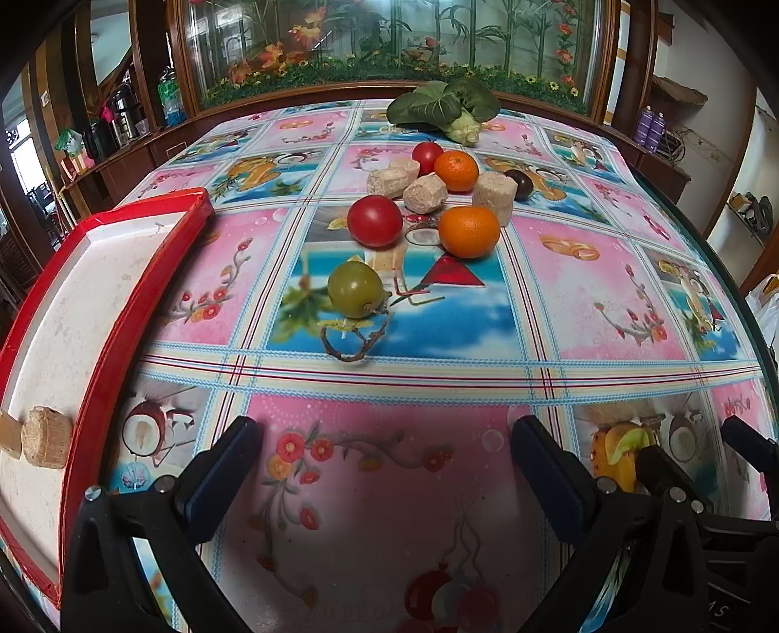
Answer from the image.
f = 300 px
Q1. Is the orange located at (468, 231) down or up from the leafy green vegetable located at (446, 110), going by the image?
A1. Down.

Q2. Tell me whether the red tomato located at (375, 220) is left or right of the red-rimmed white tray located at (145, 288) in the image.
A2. Right.

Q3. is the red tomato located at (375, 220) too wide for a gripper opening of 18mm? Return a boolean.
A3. True

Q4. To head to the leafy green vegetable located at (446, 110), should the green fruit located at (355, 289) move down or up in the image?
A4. Up.

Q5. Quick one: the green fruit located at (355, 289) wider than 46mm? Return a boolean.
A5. False

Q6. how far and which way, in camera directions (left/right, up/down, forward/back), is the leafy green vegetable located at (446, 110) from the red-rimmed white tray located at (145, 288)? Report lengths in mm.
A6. Right: 204mm, up: 236mm, forward: 146mm.

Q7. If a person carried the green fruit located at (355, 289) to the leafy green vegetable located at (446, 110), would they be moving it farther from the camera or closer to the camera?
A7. Farther.

